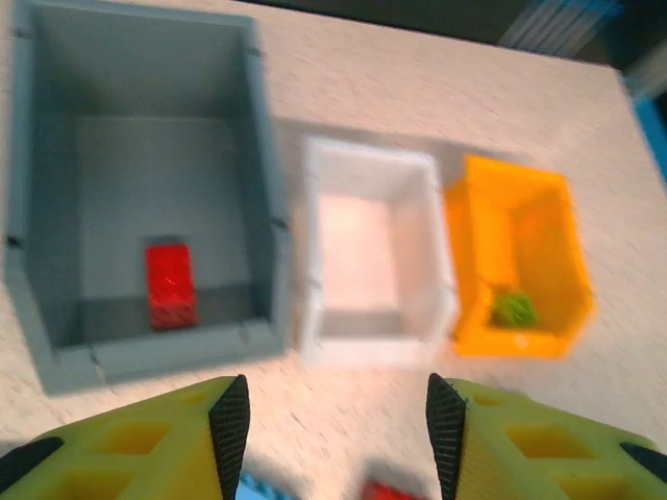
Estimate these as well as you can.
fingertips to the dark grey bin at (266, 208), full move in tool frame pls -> 4.9 cm to the left, 2.6 cm down, 18.4 cm forward
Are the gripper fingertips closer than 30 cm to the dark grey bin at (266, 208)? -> yep
